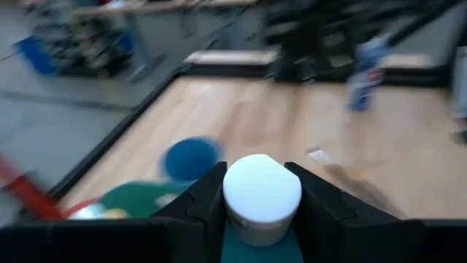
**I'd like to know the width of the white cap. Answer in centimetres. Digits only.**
2.5

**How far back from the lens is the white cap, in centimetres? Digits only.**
7.9

